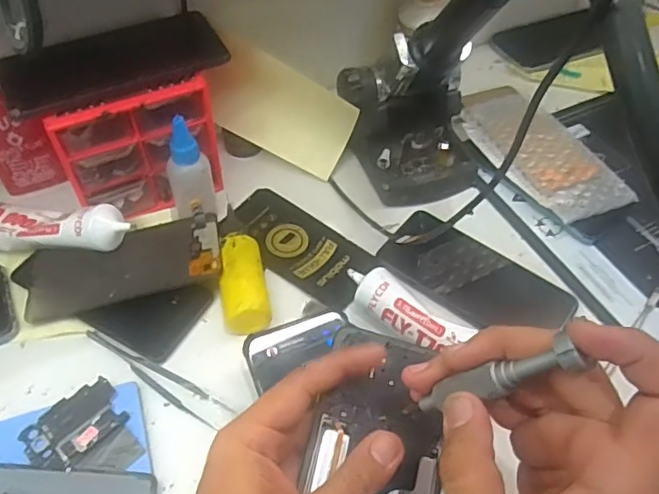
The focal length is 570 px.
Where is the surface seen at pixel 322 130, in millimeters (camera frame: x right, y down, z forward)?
(-6, -109, 533)

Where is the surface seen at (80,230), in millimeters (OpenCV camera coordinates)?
(-190, -13, 435)

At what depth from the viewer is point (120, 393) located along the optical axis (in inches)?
15.76

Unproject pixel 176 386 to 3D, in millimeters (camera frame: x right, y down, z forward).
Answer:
(-110, 100, 409)

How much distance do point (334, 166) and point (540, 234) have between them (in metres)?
0.201

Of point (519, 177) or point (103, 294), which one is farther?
point (519, 177)

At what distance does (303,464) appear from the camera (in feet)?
0.993

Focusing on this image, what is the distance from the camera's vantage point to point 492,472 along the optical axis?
230 mm

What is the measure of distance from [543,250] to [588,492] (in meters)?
0.330

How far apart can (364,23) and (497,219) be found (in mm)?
249

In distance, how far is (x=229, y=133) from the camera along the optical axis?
56.5 centimetres

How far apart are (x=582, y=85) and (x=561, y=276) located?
0.292 meters

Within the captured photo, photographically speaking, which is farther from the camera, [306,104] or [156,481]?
[306,104]

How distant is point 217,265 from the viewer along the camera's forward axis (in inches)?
17.61

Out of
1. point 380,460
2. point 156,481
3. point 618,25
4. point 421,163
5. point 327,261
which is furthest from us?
point 421,163

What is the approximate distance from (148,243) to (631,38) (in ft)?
1.179

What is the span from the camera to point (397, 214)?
51.9 cm

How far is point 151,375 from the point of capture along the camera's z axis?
41.3 centimetres

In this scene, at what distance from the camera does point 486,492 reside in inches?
8.81

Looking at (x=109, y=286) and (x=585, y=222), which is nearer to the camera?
(x=109, y=286)

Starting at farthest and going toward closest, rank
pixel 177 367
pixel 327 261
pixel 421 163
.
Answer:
pixel 421 163 > pixel 327 261 > pixel 177 367

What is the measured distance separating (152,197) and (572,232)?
1.250 feet

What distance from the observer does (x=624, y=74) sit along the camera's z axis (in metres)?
0.254
